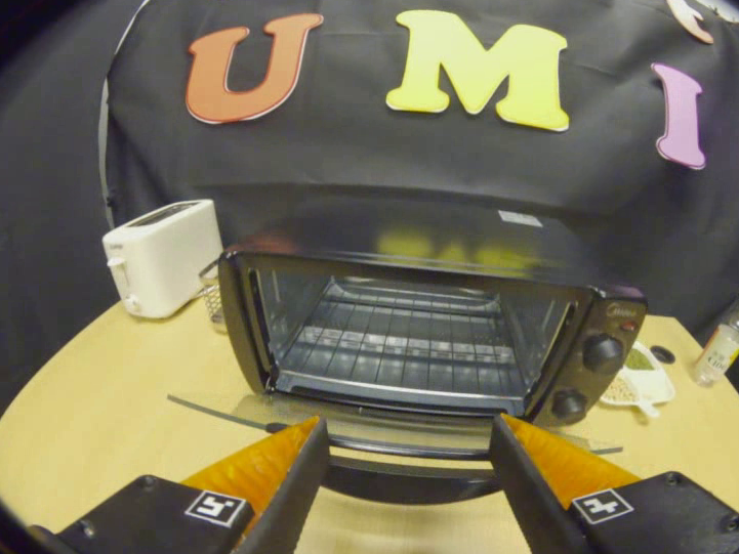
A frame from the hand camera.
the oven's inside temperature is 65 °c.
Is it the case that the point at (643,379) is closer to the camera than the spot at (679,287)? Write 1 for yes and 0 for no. 1
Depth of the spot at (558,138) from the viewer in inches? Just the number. 20.1
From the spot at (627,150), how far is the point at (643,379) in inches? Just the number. 20.6
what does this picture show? it shows a robot gripper in front of an open countertop oven on a table, with colorful letters on a dark backdrop.
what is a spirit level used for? it's used to check whether a surface is perfectly horizontal or vertical.
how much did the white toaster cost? i can't tell its price from a photo.
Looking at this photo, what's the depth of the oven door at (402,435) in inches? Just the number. 11.4
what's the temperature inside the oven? 65 °c
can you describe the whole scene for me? a black toaster oven sits open and empty on a light wooden table, with a white toaster to its left and a white dish and a bottle to its right. a dark cloth hangs behind it with big colorful letters on it. two dark gripper fingers with orange parts reach in from the bottom.
